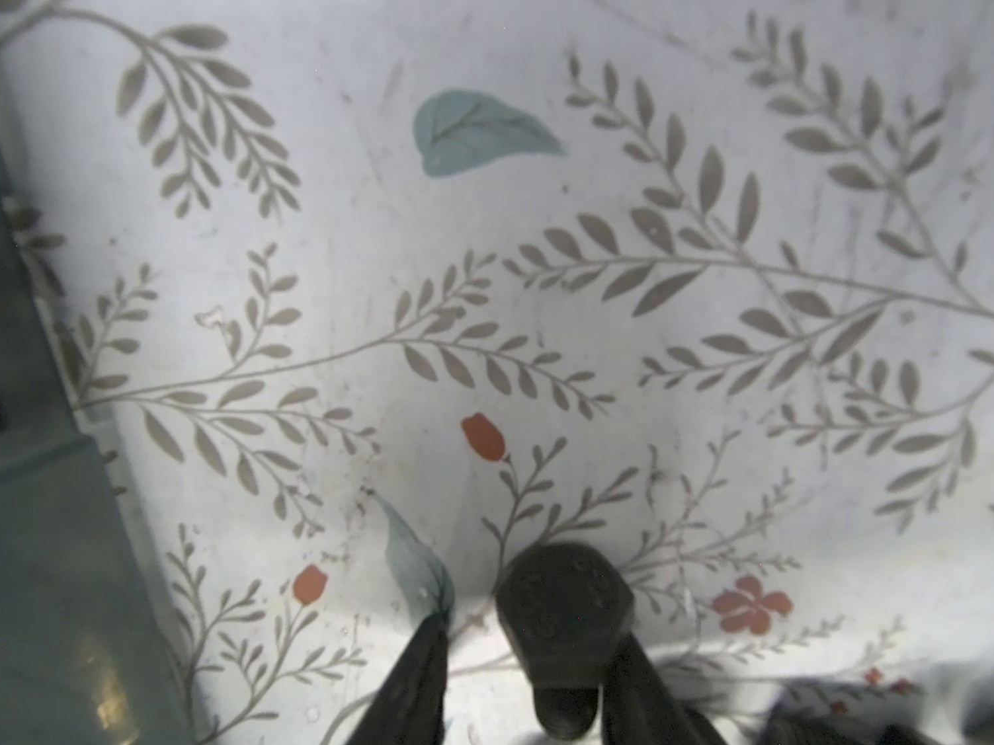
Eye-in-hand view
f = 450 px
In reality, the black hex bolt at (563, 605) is 0.022 metres wide.
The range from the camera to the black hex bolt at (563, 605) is 0.082 metres.
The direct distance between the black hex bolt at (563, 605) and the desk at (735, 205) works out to 0.071 metres.
